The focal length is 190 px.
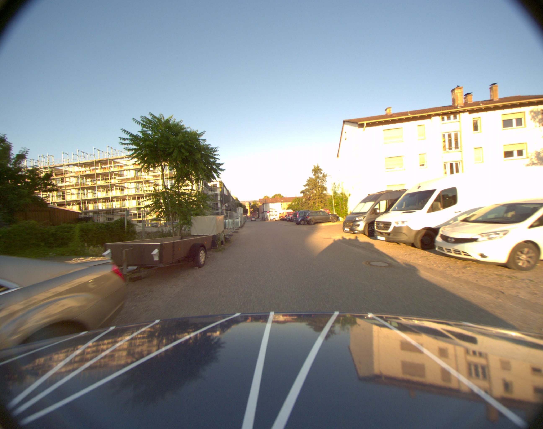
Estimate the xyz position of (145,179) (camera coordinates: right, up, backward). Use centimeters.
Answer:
(-1940, 565, -2913)

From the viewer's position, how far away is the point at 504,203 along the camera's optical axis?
255 inches

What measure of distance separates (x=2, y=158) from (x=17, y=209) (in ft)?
6.41

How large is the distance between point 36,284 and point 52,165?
4742 cm

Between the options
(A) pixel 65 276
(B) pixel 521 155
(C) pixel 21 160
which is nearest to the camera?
(A) pixel 65 276

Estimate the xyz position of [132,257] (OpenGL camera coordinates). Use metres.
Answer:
(-3.03, -0.88, -4.12)

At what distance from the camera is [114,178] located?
33883 mm

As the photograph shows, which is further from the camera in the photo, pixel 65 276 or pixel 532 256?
pixel 532 256

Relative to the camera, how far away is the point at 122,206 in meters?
32.3

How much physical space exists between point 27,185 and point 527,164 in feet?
112

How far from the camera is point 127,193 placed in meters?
33.4

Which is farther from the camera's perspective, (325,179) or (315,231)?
(325,179)

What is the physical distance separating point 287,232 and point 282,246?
6.83 metres

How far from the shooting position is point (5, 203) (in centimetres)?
712

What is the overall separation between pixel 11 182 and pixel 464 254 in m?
15.0

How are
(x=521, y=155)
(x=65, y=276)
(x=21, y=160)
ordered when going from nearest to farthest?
(x=65, y=276) → (x=21, y=160) → (x=521, y=155)

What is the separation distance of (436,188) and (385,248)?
287 centimetres

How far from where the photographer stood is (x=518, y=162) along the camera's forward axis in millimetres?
17138

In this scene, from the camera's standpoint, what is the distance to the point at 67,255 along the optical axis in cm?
557

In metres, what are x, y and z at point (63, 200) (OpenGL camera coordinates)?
(-35.04, 2.66, -31.96)

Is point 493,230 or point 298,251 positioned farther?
point 298,251

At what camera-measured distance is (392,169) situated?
62.1 ft

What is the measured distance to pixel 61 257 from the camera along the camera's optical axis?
17.7 feet
